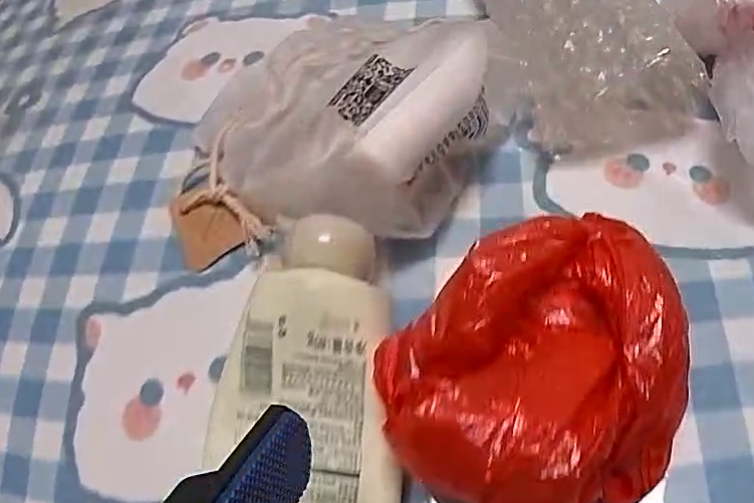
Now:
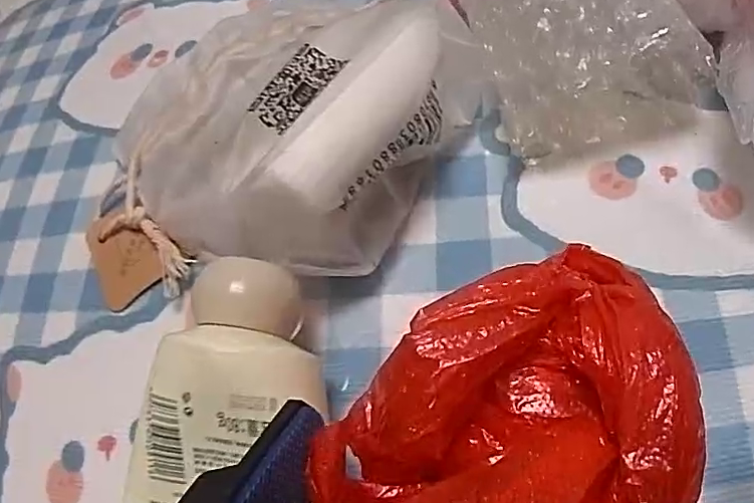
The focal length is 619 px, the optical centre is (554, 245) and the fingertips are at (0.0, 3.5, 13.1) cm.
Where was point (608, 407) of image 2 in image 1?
[614, 317]
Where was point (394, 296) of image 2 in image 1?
[445, 259]
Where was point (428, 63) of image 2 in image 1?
[478, 73]
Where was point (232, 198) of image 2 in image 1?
[315, 174]
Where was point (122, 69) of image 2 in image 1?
[193, 72]
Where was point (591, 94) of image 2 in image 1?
[607, 102]
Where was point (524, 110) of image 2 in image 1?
[553, 114]
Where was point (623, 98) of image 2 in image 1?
[632, 108]
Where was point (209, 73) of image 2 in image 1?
[286, 76]
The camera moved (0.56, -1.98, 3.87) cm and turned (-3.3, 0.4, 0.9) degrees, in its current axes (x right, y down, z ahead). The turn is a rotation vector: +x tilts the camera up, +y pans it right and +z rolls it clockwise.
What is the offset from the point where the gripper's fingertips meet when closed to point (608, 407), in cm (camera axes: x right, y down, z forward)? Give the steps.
In image 1: (614, 317)
Lens distortion: small
Corrected for the turn = (614, 317) rotated by (3.3, -0.4, -0.9) degrees = (610, 280)
Parallax in y = 280 − 407 = -127 px
Pixels from centre = 280 − 245 = 35 px
Depth = (focal length × move down − pixels from centre × move ahead) ÷ parallax = (619 × (-1.98) − 35 × 3.87) ÷ (-127) = (-1225.62 − 135.45) ÷ (-127) = -1361.07 ÷ (-127) = 10.7 cm
Right of the camera = (x − centre x) × depth ÷ focal length = (608 − 554) × 10.7 ÷ 619 = 0.9 cm
Down from the camera = (y − centre y) × depth ÷ focal length = (407 − 245) × 10.7 ÷ 619 = 2.8 cm
Offset = (right, down, depth) − fingertips = (0.9, 2.8, 10.7) − (0.0, 3.5, 13.1) = (0.9, -0.7, -2.4) cm
Between the fingers? maybe
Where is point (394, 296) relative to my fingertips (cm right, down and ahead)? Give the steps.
In image 1: (445, 259)
Lens distortion: small
Corrected for the turn = (445, 259) rotated by (3.3, -0.4, -0.9) degrees = (440, 225)
Parallax in y = 225 − 296 = -71 px
Pixels from centre = 225 − 245 = -20 px
Depth = (focal length × move down − pixels from centre × move ahead) ÷ parallax = (619 × (-1.98) − (-20) × 3.87) ÷ (-71) = (-1225.62 − (-77.4)) ÷ (-71) = -1148.22 ÷ (-71) = 16.2 cm
Right of the camera = (x − centre x) × depth ÷ focal length = (394 − 554) × 16.2 ÷ 619 = -4.2 cm
Down from the camera = (y − centre y) × depth ÷ focal length = (296 − 245) × 16.2 ÷ 619 = 1.3 cm
Offset = (right, down, depth) − fingertips = (-4.2, 1.3, 16.2) − (0.0, 3.5, 13.1) = (-4.2, -2.2, 3.1) cm
Between the fingers? no
